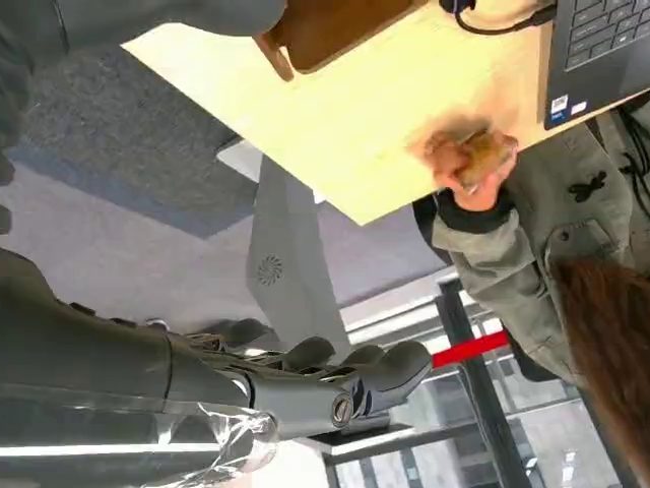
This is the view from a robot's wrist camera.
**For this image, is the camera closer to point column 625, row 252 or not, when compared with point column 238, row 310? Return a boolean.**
true

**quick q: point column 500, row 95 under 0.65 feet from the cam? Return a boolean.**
false

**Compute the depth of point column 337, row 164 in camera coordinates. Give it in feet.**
approx. 1.7 feet

